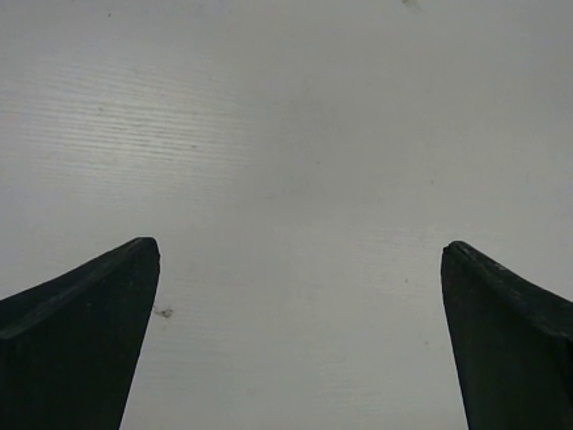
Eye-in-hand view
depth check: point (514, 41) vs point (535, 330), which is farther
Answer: Point (514, 41).
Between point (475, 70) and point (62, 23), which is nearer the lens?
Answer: Point (62, 23).
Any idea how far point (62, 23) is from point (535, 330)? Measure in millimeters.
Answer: ~425 mm.
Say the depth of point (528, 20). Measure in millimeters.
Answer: ~501 mm.
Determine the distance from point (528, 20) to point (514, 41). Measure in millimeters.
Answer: ~32 mm.
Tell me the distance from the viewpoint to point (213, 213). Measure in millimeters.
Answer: ~409 mm.
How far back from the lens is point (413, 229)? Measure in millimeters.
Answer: ~442 mm.
